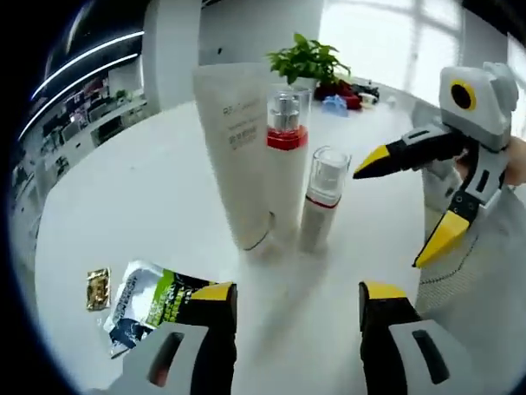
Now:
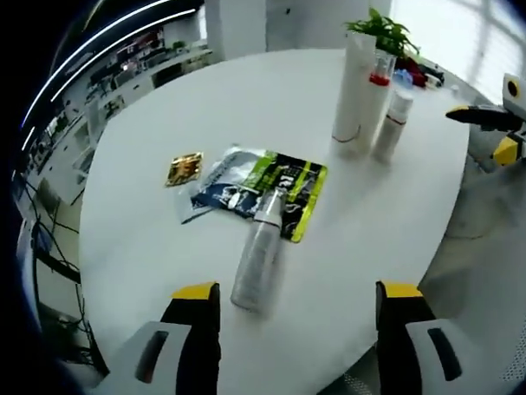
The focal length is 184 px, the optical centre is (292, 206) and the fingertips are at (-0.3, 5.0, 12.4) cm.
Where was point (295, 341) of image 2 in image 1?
out of view
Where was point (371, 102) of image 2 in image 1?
[281, 177]
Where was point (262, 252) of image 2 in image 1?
out of view
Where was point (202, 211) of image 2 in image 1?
[121, 349]
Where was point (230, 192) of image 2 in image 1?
[137, 330]
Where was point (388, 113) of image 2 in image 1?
[309, 193]
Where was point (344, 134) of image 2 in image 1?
[250, 238]
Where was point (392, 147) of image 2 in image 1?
[323, 234]
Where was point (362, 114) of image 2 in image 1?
[271, 197]
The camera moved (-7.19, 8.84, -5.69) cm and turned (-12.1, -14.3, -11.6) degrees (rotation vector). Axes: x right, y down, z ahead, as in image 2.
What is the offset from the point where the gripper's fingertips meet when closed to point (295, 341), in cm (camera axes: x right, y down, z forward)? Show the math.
In image 1: out of view, so can't triangulate
Depth ≈ 13.7 cm
Right of the camera ≈ 0.3 cm
Down from the camera ≈ 12.5 cm
Offset = (right, down, depth) - fingertips = (0.3, 12.5, 13.7) - (-0.3, 5.0, 12.4) = (0.6, 7.5, 1.3) cm
If I closed now, would that point be between the fingertips? no
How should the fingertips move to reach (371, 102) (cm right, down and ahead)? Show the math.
In image 1: (281, 177)
Lens distortion: too large to triangulate
Depth ≈ 20.9 cm
Right of the camera ≈ 10.9 cm
Down from the camera ≈ -14.3 cm
Offset = (right, down, depth) - fingertips = (10.9, -14.3, 20.9) - (-0.3, 5.0, 12.4) = (11.2, -19.3, 8.5) cm
If I closed now, would that point be between the fingertips? no
